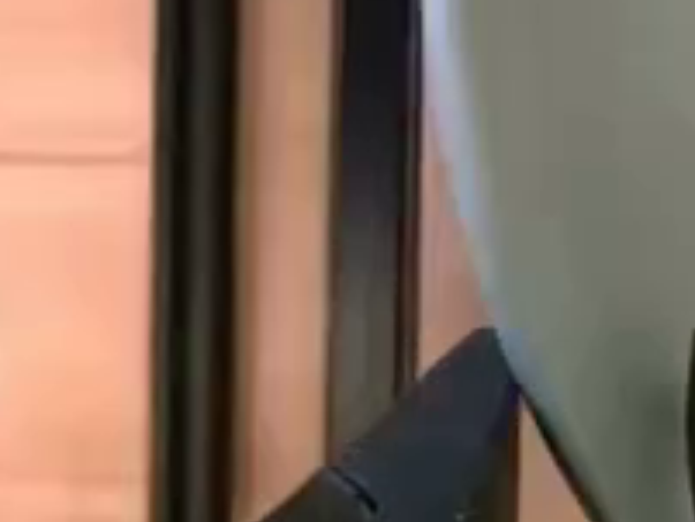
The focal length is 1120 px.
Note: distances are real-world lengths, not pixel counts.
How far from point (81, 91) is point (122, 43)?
2.1cm

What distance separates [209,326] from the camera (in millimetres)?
363

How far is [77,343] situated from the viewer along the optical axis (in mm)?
382

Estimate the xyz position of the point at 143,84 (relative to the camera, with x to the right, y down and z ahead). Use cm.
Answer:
(-6.4, -5.7, 36.9)

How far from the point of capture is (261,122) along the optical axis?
0.361 metres

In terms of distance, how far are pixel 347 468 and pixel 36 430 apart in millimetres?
331

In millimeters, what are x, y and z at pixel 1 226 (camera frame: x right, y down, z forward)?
(-111, -12, 387)

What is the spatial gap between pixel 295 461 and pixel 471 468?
29.5 centimetres

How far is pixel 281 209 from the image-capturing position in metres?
0.361

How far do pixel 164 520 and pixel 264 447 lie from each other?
0.037 meters

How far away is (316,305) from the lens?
36.0 centimetres

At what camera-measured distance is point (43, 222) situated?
0.382 meters

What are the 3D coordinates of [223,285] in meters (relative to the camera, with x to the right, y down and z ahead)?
(-0.038, 0.007, 0.365)

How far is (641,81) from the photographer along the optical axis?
118mm

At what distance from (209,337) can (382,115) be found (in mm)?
200

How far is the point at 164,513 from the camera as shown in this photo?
36.6 centimetres

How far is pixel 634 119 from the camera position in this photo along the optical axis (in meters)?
0.118
